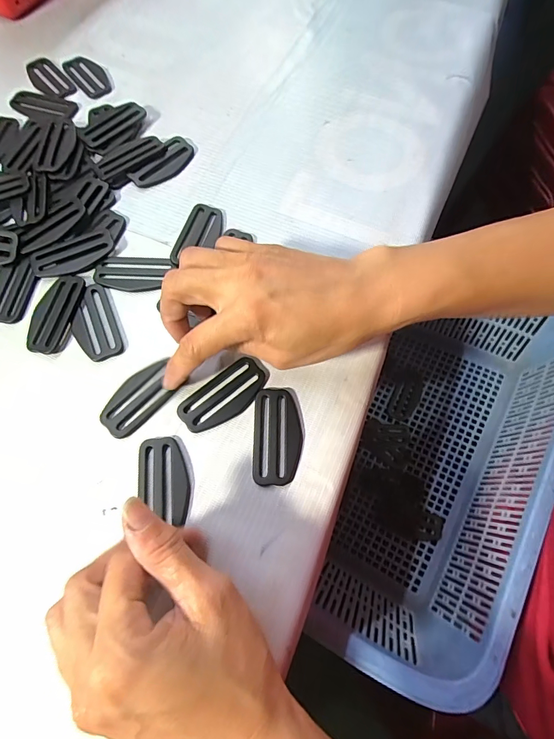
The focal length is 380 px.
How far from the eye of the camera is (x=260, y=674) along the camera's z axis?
0.524ft

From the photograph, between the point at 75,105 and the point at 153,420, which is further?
the point at 75,105

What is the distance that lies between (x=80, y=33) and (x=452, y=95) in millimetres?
374

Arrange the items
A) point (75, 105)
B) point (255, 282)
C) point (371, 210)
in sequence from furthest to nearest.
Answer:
point (75, 105), point (371, 210), point (255, 282)

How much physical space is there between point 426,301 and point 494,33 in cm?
38.1

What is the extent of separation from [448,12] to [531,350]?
0.370m

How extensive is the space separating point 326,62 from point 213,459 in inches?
15.27

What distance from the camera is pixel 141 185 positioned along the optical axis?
12.19 inches

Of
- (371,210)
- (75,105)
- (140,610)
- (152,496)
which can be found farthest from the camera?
(75,105)

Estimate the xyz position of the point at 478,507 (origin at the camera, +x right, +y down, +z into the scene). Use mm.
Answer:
(188, 129, 357)

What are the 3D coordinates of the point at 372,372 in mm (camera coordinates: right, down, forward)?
(63, 2, 253)

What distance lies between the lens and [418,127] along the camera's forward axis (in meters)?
0.338

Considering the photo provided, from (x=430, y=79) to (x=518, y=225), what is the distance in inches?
8.99

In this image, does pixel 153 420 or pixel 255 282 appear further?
pixel 153 420

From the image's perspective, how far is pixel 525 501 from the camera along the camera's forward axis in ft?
0.980

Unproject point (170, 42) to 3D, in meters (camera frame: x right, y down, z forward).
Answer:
(-0.107, -0.327, 0.383)

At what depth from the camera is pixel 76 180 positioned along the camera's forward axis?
1.010ft

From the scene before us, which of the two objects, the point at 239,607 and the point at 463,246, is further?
the point at 463,246

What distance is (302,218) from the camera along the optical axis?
11.85 inches

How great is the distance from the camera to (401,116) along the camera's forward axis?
13.51 inches

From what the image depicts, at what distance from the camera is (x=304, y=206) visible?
305 millimetres

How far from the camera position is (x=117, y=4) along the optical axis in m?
0.409

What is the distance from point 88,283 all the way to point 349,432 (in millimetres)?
212
